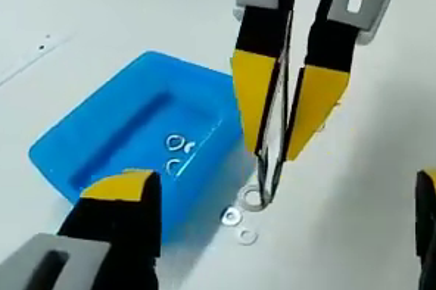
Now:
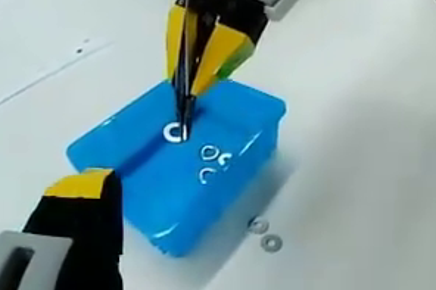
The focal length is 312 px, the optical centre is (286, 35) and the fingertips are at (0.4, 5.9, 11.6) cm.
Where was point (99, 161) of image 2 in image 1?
[63, 159]
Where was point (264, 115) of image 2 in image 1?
[225, 98]
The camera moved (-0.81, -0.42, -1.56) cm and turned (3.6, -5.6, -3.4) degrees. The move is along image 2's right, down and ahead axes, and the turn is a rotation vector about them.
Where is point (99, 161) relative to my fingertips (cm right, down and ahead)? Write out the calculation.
Match in image 1: (63, 159)
Lens distortion: too large to triangulate
Depth ≈ 22.2 cm
Right of the camera ≈ -16.5 cm
Down from the camera ≈ 11.1 cm
Offset = (right, down, depth) - fingertips = (-16.5, 11.1, 22.2) - (0.4, 5.9, 11.6) = (-16.9, 5.2, 10.6) cm
Between the fingers? no
